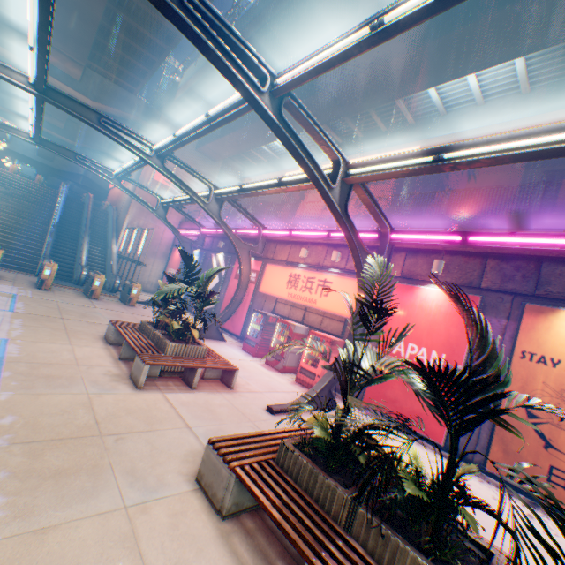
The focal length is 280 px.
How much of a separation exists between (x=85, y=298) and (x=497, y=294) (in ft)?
57.0

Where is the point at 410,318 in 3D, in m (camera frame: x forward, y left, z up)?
(9.29, -4.22, -1.18)

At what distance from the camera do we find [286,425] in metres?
6.72

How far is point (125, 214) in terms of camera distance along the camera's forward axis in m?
24.3

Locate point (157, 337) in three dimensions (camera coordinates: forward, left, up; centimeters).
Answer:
(802, 354, -157)

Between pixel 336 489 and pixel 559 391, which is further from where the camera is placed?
pixel 559 391

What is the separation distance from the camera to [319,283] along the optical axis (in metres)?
12.2

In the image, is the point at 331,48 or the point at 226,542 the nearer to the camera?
the point at 226,542

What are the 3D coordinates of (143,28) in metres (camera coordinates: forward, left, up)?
(16.14, 7.94, 14.50)

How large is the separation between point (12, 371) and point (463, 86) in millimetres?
20026

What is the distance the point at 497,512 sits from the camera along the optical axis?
6.44 ft

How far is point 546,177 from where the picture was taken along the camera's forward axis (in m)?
25.3

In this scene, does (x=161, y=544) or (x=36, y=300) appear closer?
(x=161, y=544)

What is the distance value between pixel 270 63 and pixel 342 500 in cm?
1956

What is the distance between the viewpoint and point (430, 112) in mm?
16078

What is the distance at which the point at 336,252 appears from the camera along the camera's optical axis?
11.8 metres

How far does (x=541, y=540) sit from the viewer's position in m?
2.04

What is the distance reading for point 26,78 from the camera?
840cm

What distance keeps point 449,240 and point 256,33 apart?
46.9ft

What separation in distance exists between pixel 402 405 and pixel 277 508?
6.90 m

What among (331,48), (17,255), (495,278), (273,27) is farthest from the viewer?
(17,255)

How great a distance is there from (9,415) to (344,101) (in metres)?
17.4

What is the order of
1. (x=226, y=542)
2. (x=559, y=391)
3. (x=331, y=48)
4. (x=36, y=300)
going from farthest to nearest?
1. (x=36, y=300)
2. (x=559, y=391)
3. (x=331, y=48)
4. (x=226, y=542)
